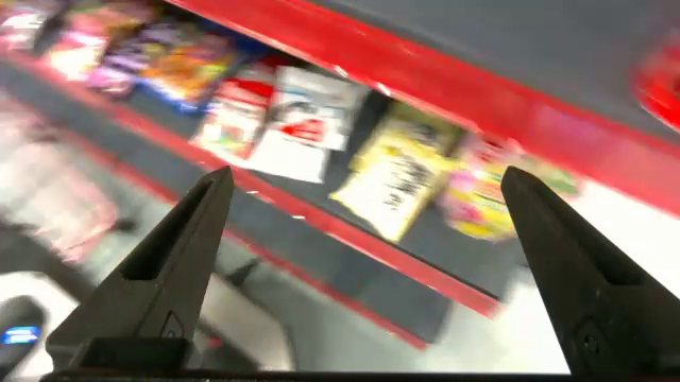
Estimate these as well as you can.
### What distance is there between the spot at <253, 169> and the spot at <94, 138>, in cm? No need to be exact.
Around 83 cm

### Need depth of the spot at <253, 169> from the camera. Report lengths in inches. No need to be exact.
Around 26 in

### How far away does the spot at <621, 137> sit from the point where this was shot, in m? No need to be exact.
Around 0.21 m

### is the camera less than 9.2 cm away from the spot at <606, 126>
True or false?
False

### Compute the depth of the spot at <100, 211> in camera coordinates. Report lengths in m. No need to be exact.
Around 1.18 m

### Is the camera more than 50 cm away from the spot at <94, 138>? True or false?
True

